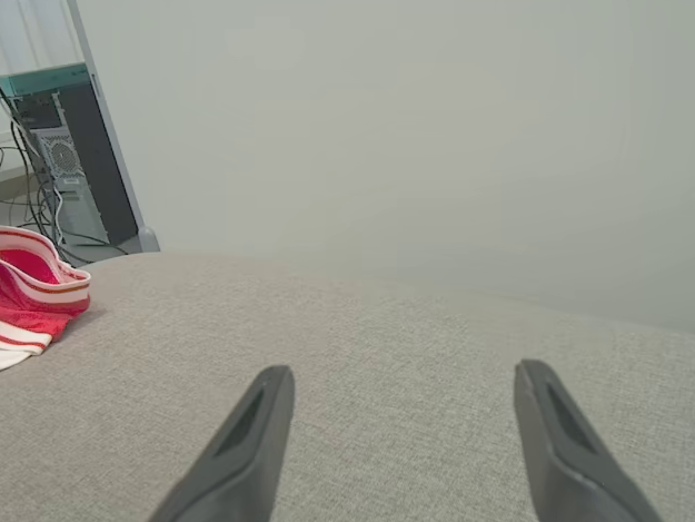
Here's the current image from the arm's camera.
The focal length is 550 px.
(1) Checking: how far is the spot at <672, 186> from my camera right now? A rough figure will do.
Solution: 20 inches
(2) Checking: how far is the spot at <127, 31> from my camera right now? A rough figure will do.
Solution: 34 inches
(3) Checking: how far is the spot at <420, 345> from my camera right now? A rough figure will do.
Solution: 12 inches
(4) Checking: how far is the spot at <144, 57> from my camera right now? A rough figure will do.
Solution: 34 inches
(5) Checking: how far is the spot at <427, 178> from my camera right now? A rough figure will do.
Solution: 26 inches
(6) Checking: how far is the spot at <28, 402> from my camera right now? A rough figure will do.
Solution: 12 inches
